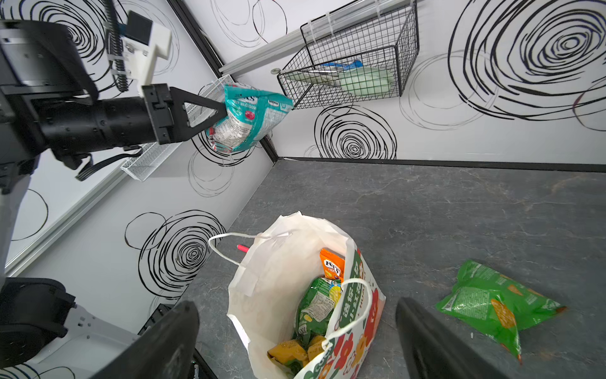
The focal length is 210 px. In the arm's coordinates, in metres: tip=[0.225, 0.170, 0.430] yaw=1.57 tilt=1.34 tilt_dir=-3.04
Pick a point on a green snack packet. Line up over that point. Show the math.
Green snack packet: at (316, 305)
Where the gripper would land: below the picture
Error right in the picture ≈ -0.107 m
Error up in the picture ≈ 0.141 m
Picture right, in the arm's axes = (cos(yaw), sin(yaw)) = (cos(1.57), sin(1.57)) = (0.001, 1.000)
Picture up, in the arm's axes = (-sin(yaw), cos(yaw)) = (-1.000, 0.001)
Move = error right × picture right + error up × picture up = -0.107 × (0.001, 1.000) + 0.141 × (-1.000, 0.001) = (-0.141, -0.107) m
Goal = tip + move = (0.225, 0.170) + (-0.141, -0.107) = (0.084, 0.063) m
Distance to move = √((-0.141)² + (-0.107)²) = 0.177 m
Lined up before the move (within 0.02 m)? 0.177 ≥ 0.02, so no
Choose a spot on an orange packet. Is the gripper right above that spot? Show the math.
Orange packet: at (333, 261)
Where the gripper would land: below the picture
Error right in the picture ≈ -0.051 m
Error up in the picture ≈ 0.198 m
Picture right, in the arm's axes = (cos(yaw), sin(yaw)) = (cos(1.57), sin(1.57)) = (0.001, 1.000)
Picture up, in the arm's axes = (-sin(yaw), cos(yaw)) = (-1.000, 0.001)
Move = error right × picture right + error up × picture up = -0.051 × (0.001, 1.000) + 0.198 × (-1.000, 0.001) = (-0.198, -0.051) m
Goal = tip + move = (0.225, 0.170) + (-0.198, -0.051) = (0.027, 0.119) m
Distance to move = √((-0.198)² + (-0.051)²) = 0.204 m
Lined up (within 0.02 m)? 0.204 ≥ 0.02, so no
